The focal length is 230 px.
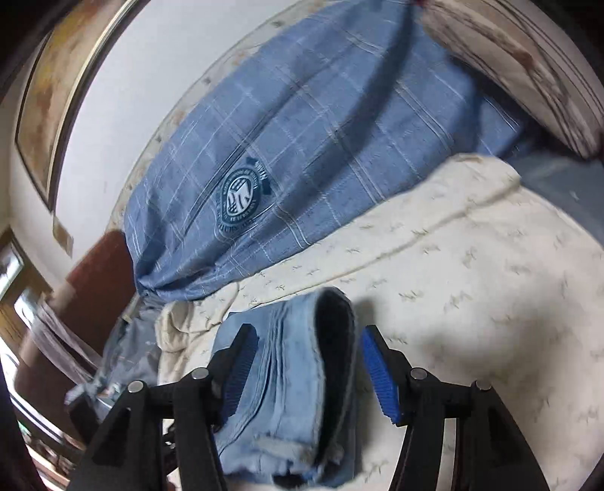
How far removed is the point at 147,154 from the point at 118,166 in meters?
0.215

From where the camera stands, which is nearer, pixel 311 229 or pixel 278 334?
pixel 278 334

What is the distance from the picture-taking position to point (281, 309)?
0.228 metres

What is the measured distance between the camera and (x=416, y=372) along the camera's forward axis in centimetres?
7.3

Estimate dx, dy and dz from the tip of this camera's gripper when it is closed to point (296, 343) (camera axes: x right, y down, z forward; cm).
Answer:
(-0.9, 3.0, 6.2)

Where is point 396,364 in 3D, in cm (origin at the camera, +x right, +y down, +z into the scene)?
(3.5, 3.9, 8.0)

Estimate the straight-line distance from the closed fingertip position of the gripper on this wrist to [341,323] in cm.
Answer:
9.0

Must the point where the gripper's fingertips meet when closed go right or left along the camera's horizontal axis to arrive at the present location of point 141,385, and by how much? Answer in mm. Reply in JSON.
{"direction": "left", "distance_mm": 60}

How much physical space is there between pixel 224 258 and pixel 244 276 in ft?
0.205

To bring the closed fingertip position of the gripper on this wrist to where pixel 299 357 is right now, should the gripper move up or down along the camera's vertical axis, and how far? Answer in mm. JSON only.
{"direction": "down", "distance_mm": 39}

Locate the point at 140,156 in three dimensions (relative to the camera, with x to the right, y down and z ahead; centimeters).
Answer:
(-69.4, -45.8, 71.0)

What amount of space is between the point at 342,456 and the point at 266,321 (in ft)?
0.510

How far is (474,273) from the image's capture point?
6.83 inches

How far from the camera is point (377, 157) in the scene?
0.344 m

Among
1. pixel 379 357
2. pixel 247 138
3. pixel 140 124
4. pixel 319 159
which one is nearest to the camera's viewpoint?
pixel 379 357

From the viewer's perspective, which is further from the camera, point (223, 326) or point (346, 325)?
point (223, 326)

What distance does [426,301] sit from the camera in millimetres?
200

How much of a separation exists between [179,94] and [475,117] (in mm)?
875

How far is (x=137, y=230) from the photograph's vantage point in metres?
0.580

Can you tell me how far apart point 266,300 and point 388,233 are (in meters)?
0.237

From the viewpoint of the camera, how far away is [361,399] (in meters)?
0.181

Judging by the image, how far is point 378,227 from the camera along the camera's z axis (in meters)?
0.324

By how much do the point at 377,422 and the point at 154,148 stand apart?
104.0 cm

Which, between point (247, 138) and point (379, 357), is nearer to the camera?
point (379, 357)

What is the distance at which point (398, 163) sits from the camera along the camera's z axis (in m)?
0.329

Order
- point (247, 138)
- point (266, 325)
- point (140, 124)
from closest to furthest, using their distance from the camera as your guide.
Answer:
point (266, 325), point (247, 138), point (140, 124)

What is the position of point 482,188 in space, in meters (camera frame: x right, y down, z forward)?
(0.214, -0.094, 0.210)
